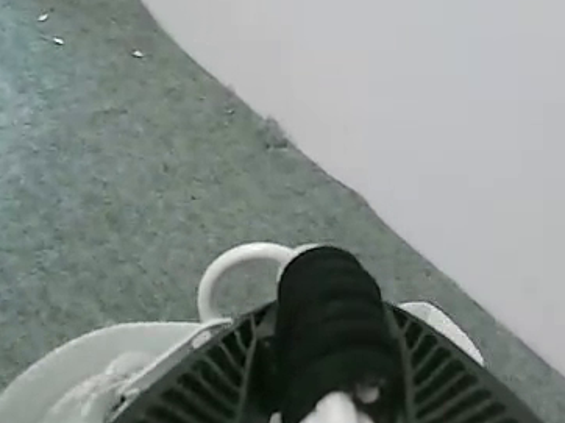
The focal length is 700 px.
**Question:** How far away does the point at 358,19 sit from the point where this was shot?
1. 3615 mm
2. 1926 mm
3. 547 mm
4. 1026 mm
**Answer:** 3.

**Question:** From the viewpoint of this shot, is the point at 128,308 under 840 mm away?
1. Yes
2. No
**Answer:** 1.

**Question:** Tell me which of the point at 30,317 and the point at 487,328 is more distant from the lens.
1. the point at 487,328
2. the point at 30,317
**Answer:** 1.

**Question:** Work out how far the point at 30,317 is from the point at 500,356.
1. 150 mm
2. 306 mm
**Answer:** 2.

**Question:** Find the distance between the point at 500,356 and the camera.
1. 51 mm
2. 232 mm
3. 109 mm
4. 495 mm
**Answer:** 4.

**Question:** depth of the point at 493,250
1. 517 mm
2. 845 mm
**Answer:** 1.

